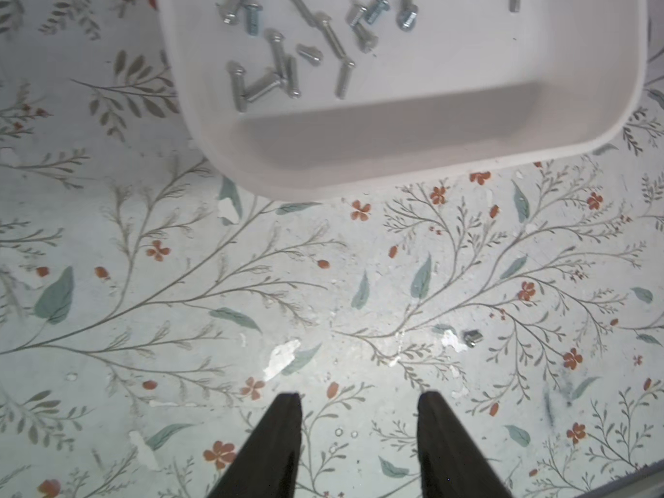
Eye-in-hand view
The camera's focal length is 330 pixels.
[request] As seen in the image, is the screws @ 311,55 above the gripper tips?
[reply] yes
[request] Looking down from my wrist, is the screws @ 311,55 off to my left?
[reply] yes
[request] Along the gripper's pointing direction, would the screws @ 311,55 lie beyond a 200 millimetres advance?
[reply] no
